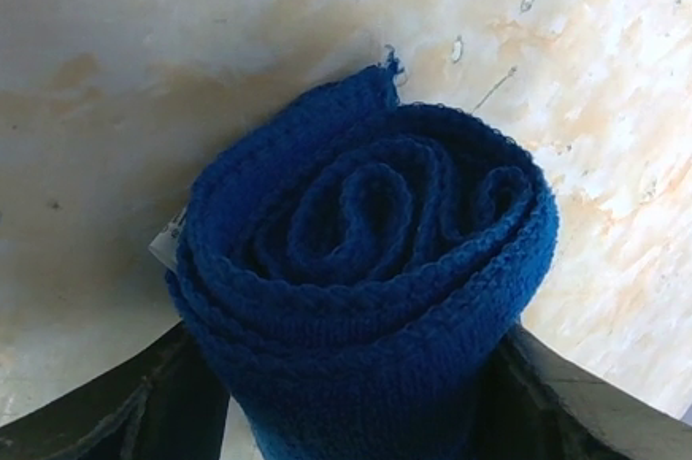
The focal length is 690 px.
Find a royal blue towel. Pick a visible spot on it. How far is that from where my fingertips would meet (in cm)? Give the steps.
Where the fingertips would meet: pixel (344, 316), depth ~ 14.9 cm
Royal blue towel: pixel (369, 238), depth ~ 12.3 cm
Ahead = object depth - fingertip depth = 12.3 - 14.9 = -2.6 cm
Right of the fingertips ~ 0.4 cm
Down from the fingertips ~ -1.7 cm
Straight-line distance = sqrt(ahead**2 + right**2 + down**2) = sqrt((-2.6)**2 + 0.4**2 + (-1.7)**2) = 3.1 cm
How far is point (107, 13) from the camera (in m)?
0.100
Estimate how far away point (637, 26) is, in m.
0.204
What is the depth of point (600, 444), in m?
0.074
